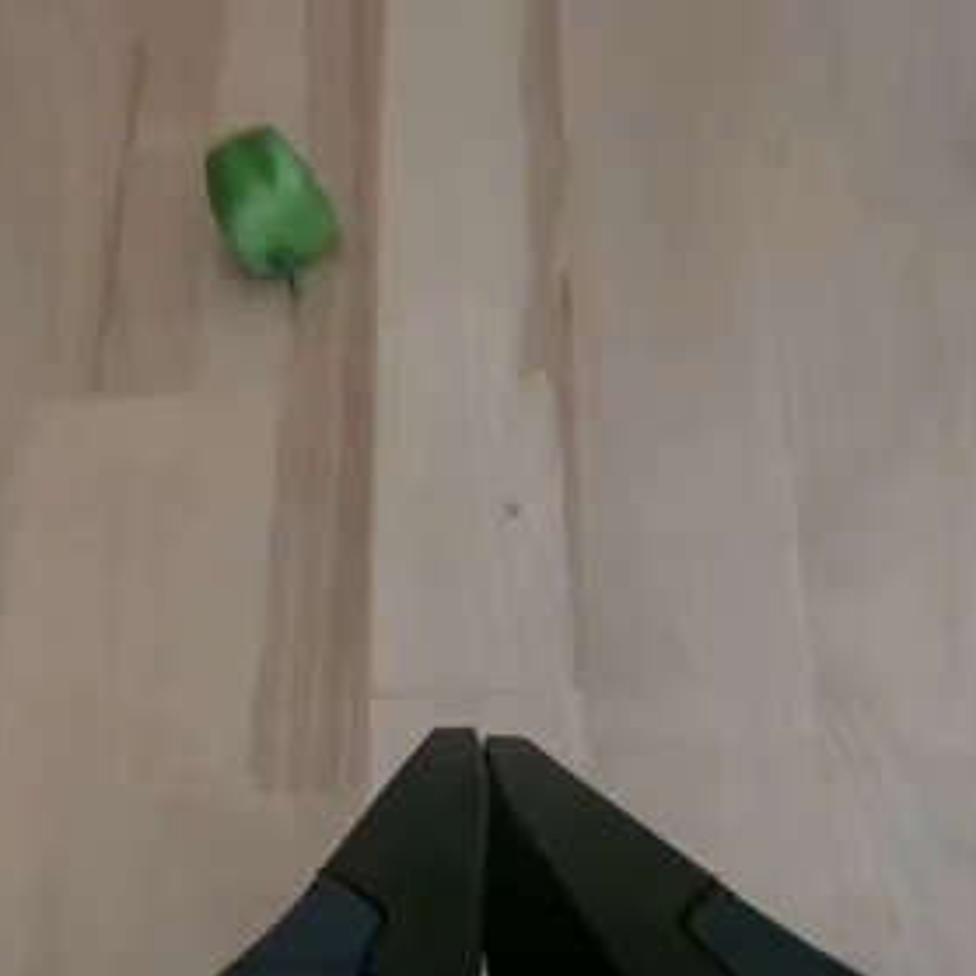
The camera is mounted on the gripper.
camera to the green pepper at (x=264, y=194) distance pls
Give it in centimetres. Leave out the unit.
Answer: 27
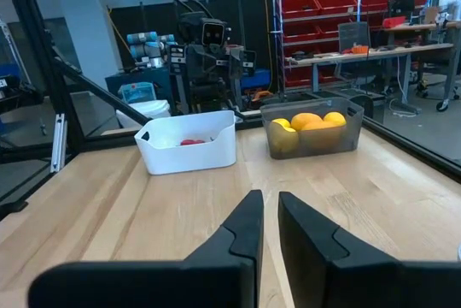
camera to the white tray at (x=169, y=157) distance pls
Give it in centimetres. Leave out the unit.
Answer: 53
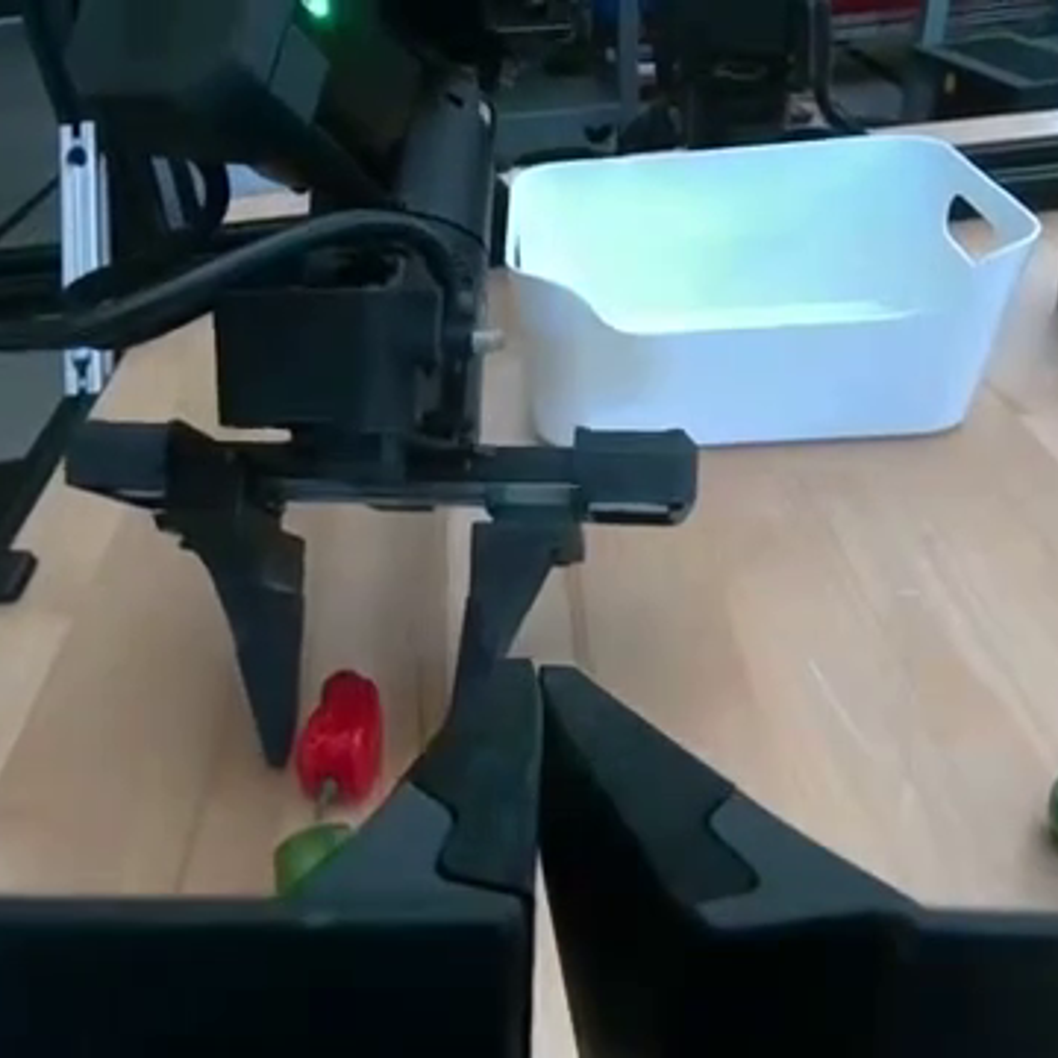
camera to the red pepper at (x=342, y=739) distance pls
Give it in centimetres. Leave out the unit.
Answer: 26
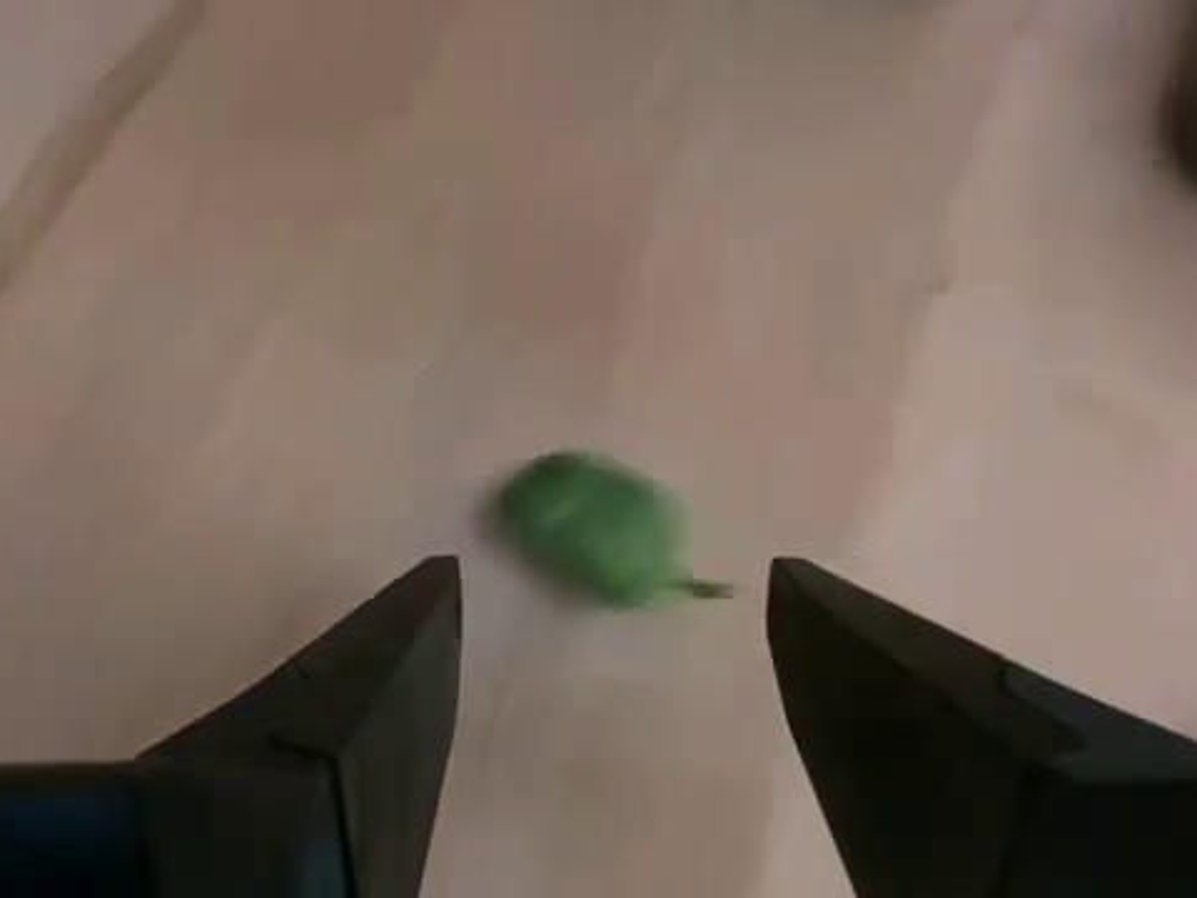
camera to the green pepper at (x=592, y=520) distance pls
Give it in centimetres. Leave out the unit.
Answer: 15
